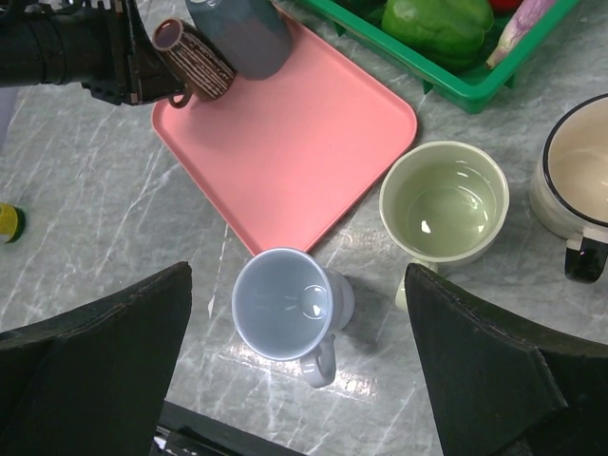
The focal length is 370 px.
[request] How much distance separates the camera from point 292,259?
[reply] 11.8 in
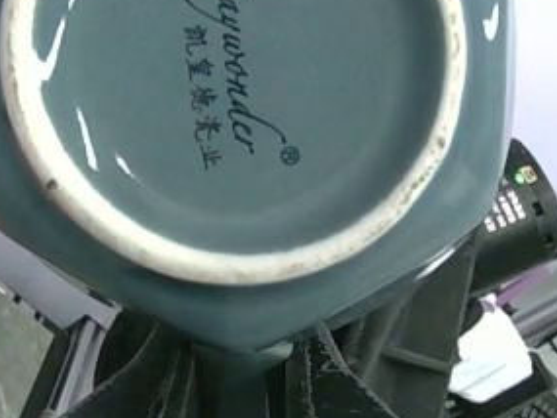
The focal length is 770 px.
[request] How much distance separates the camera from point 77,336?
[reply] 33.4 in
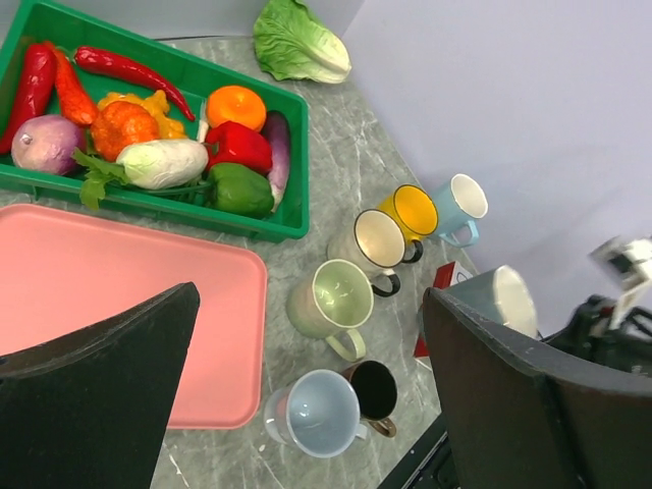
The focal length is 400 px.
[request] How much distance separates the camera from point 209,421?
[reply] 17.3 in
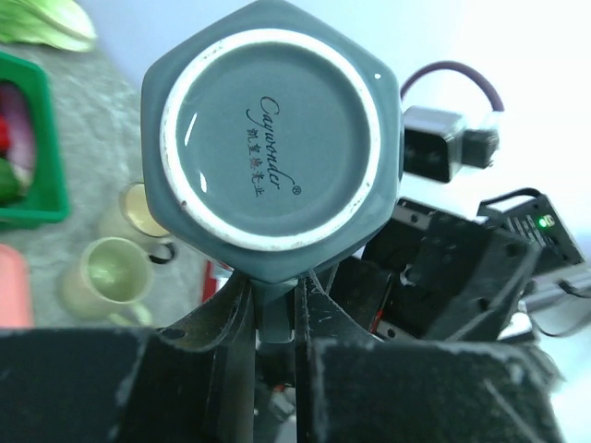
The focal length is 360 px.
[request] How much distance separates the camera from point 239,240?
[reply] 3.7 in
